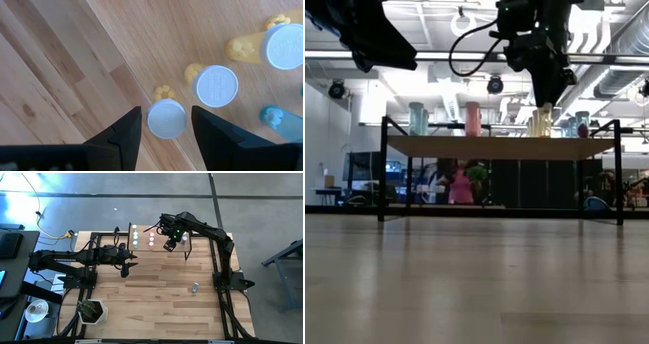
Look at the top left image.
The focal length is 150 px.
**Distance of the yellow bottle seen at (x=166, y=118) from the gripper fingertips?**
0.010 m

